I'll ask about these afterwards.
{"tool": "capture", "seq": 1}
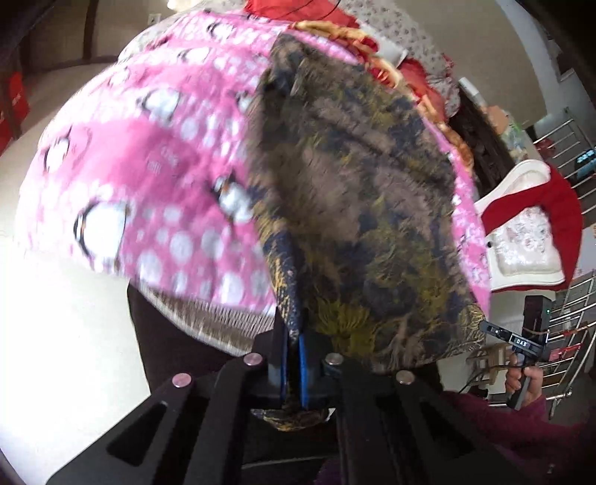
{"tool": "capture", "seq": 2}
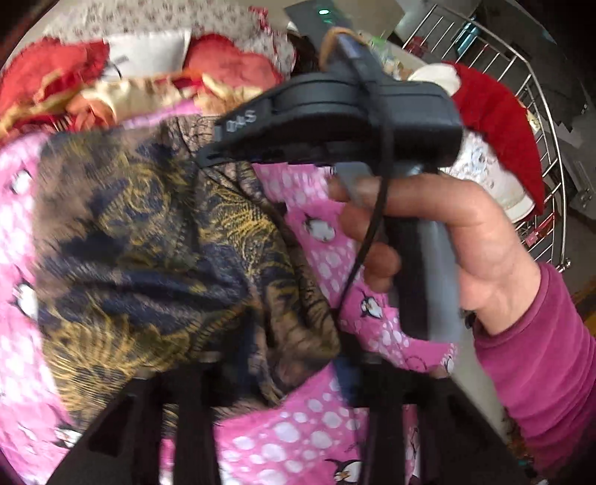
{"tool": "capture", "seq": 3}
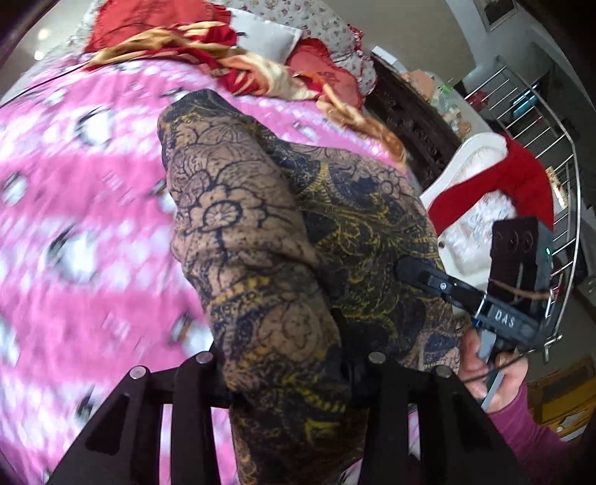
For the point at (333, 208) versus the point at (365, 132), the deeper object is the point at (365, 132).
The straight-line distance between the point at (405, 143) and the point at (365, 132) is 66.6 cm.
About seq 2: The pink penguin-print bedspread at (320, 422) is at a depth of 16.6 cm.
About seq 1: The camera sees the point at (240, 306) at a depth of 16.5 cm.
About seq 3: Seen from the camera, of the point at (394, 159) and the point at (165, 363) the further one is the point at (394, 159).
